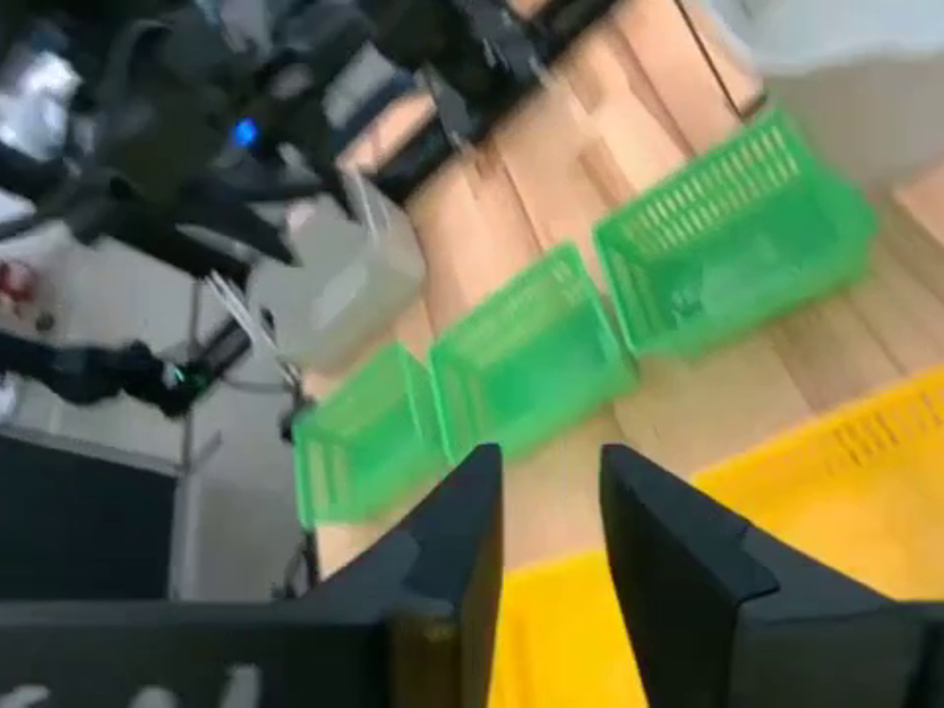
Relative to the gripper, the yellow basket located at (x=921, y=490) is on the right.
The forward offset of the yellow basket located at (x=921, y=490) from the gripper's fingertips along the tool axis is 183mm.
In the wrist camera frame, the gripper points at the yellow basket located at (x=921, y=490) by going down.
